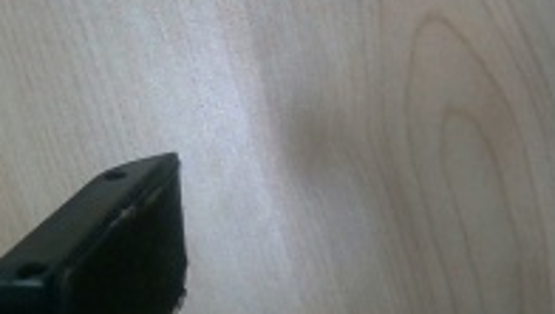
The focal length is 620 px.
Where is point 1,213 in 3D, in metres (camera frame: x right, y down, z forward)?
(-0.068, 0.014, 0.163)

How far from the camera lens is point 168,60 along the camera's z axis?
14.9cm

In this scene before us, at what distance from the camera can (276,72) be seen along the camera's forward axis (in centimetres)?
14.4

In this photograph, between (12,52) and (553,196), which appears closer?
(553,196)

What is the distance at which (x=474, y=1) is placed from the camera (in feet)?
0.435

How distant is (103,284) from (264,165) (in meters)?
0.075

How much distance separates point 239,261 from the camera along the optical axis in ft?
0.499

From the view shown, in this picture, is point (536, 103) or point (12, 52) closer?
point (536, 103)

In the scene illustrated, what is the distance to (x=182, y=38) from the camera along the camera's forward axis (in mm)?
147

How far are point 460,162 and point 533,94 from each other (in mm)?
23

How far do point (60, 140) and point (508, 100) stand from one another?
10.7 centimetres

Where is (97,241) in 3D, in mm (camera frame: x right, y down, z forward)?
(-20, 10, 75)

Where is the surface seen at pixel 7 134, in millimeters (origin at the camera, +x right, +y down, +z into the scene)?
(-65, -5, 159)

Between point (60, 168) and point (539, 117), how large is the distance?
11.5 cm

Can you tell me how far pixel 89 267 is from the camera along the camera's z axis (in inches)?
2.83

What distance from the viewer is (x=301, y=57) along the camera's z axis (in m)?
0.142

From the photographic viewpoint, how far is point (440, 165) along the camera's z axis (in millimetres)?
139

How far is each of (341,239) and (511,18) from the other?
6.4cm

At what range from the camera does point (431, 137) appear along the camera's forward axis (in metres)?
0.139

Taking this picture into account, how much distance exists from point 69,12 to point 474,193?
104 millimetres

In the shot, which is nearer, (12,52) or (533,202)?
(533,202)
